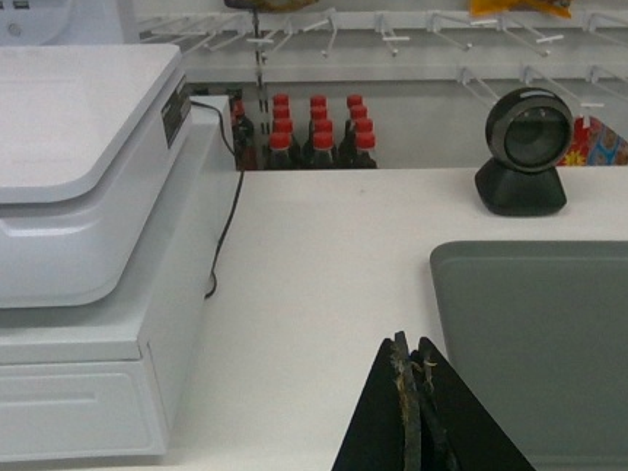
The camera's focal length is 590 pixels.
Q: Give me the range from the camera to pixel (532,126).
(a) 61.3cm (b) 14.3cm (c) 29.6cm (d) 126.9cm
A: (a) 61.3cm
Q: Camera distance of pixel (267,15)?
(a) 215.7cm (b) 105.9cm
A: (b) 105.9cm
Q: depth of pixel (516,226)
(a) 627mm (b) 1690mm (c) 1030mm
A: (a) 627mm
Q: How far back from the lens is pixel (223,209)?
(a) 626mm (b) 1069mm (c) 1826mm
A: (a) 626mm
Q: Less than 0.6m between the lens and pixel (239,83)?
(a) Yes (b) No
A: (b) No
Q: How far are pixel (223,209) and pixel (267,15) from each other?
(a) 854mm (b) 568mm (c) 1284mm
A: (b) 568mm
